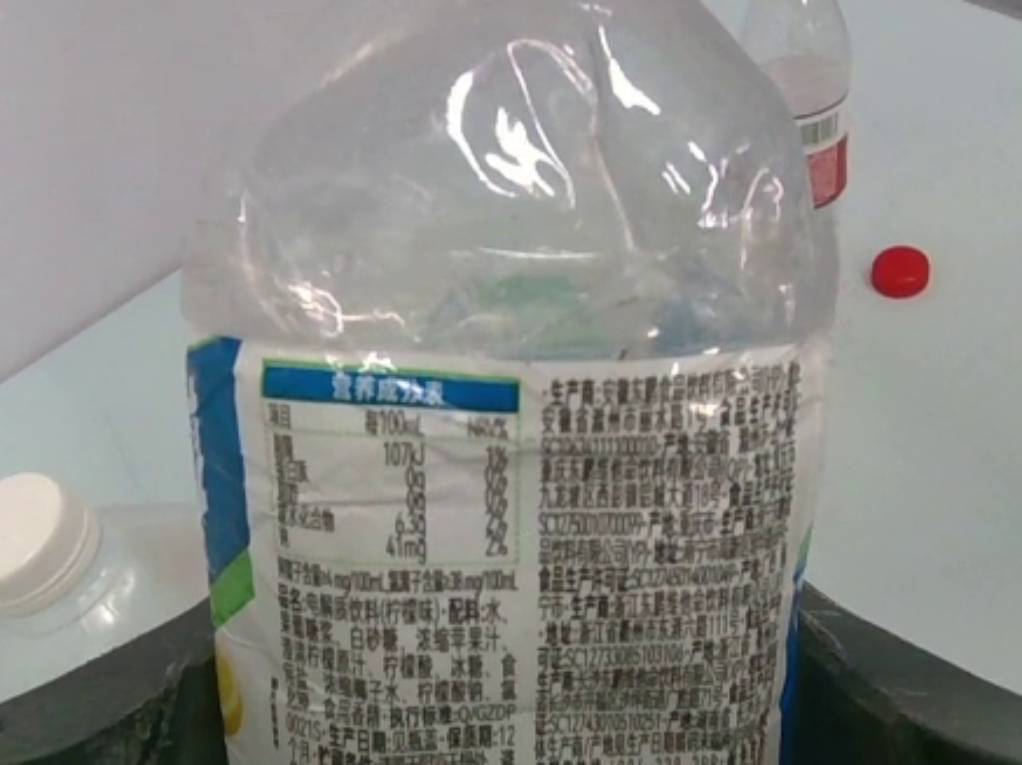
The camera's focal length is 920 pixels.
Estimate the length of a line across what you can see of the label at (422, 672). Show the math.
Real size ≈ 5.6 cm
Opposite edges: (221, 670), (787, 677)
Apparent size = √((787 - 221)² + (677 - 670)²) = 566 px
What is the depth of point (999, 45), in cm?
63.8
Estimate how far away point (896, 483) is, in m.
0.461
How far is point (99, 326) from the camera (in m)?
0.695
